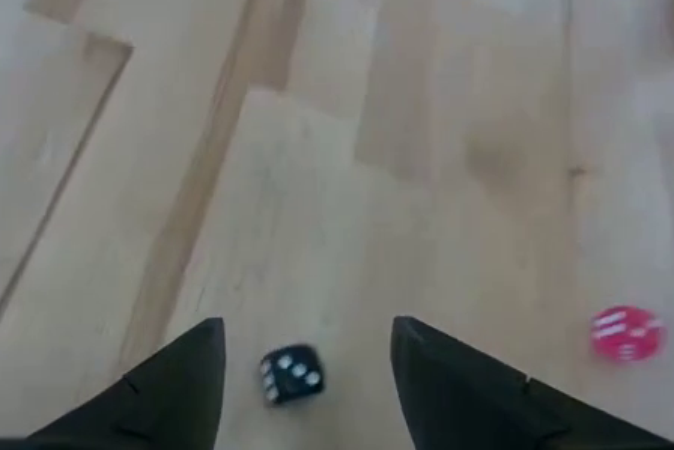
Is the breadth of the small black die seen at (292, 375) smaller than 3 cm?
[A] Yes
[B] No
A

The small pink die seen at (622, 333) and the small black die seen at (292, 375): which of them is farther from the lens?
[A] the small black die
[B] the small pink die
B

